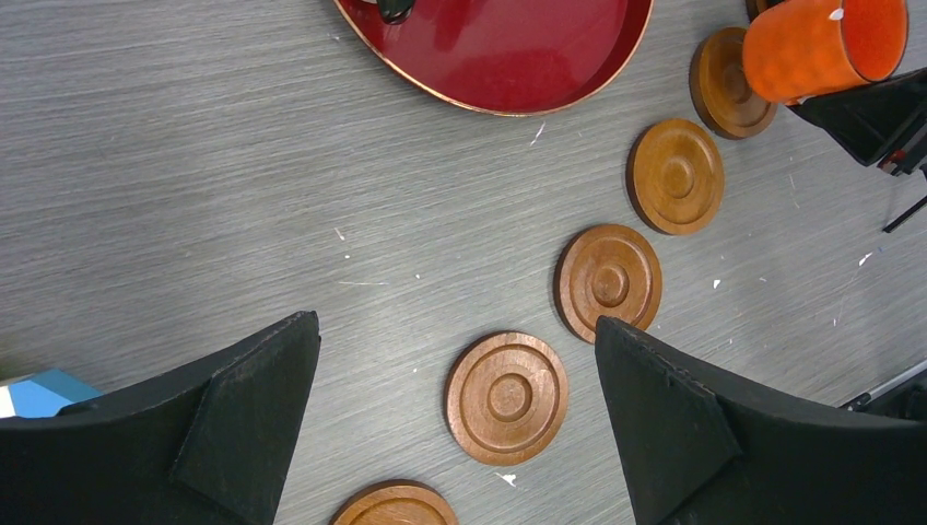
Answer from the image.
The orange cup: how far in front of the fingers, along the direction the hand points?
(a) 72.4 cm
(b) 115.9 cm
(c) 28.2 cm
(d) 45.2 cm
c
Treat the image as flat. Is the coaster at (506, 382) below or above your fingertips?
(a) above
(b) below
b
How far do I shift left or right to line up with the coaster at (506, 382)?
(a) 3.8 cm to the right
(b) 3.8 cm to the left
a
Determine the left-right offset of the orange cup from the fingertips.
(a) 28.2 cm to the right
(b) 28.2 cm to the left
a
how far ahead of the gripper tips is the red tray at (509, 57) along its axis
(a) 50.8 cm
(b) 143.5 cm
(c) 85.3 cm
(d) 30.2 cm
d
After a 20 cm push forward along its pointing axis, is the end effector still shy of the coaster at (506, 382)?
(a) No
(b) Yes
a
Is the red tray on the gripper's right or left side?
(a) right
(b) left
a
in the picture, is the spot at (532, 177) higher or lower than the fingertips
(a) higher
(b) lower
a
